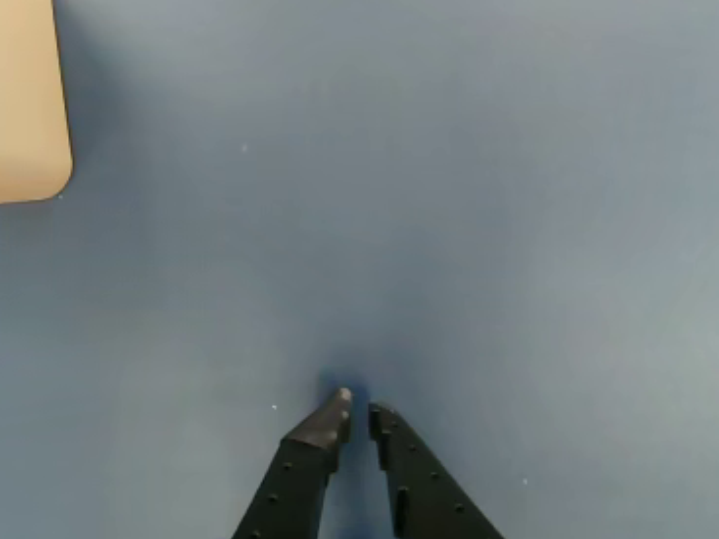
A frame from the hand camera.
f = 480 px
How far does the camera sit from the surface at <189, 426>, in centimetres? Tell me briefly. From the viewpoint of this photo, the surface at <189, 426> is 14.8 cm away.
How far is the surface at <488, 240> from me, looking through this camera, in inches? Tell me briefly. From where the picture was taken, the surface at <488, 240> is about 5.9 in away.
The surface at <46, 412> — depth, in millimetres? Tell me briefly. The distance from the camera to the surface at <46, 412> is 149 mm.
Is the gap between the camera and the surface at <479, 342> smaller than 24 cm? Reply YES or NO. YES
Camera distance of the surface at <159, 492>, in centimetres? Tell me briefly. From the lens, the surface at <159, 492> is about 14.7 cm away.
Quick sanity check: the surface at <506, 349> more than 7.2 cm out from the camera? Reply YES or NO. YES
